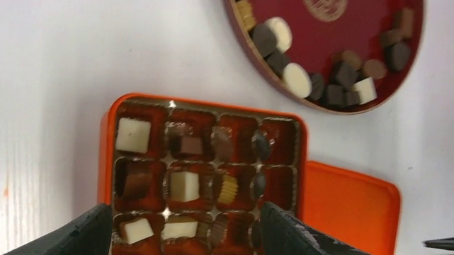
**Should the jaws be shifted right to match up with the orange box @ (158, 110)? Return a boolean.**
False

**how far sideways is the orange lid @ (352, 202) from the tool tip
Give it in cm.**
Right 21.0 centimetres.

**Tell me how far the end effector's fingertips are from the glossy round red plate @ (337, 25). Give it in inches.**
About 13.6 inches.

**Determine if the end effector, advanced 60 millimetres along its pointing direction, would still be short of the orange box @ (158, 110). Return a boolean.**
True

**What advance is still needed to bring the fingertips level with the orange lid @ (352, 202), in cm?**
About 13.1 centimetres.

